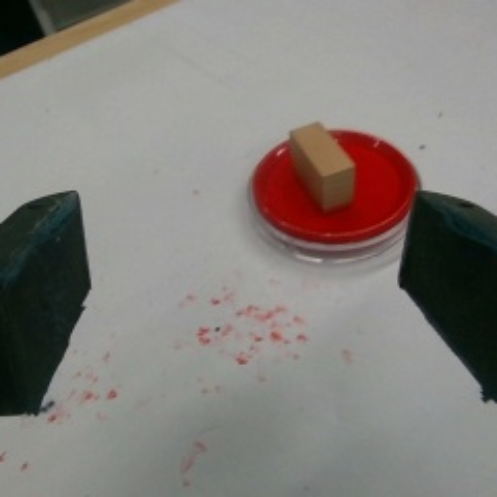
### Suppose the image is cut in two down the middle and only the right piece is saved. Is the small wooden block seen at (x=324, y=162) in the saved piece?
yes

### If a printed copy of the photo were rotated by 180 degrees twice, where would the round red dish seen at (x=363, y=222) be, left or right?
right

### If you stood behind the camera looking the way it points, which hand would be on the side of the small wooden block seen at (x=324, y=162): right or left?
right

